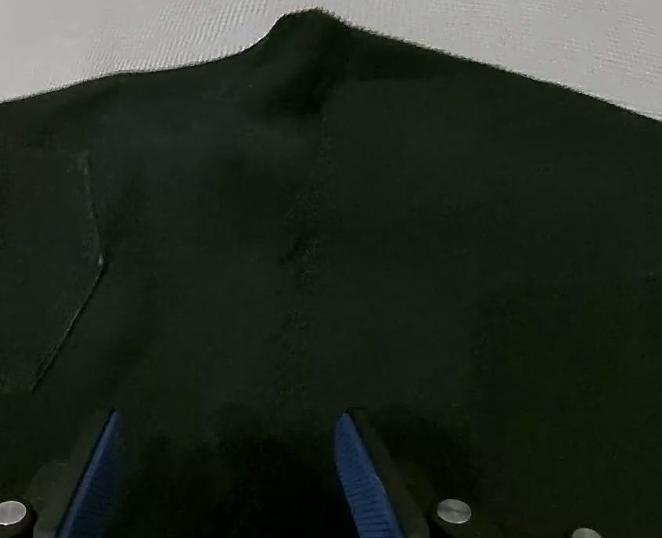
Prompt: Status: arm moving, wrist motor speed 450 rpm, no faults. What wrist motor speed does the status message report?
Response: 450 rpm

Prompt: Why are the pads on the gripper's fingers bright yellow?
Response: The pads on the gripper's fingers are blue, not yellow.

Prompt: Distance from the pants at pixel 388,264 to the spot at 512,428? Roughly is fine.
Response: About 7 centimetres.

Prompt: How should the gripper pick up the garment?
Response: Pinch a fold of it gently between the fingers and lift slowly so it doesn't slip or bunch up.

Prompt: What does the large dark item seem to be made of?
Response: Woven fabric

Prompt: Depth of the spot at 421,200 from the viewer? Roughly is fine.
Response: Its depth is about 17 centimetres.

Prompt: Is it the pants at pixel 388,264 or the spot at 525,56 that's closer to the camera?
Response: Looks like the pants at pixel 388,264.

